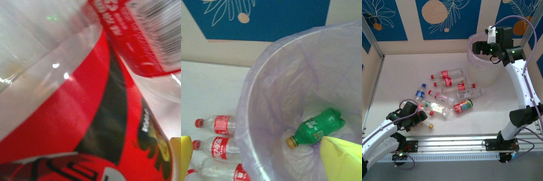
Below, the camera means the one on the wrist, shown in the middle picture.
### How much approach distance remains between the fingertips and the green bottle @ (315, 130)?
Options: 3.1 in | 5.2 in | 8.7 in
8.7 in

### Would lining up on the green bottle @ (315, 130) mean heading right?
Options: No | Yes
Yes

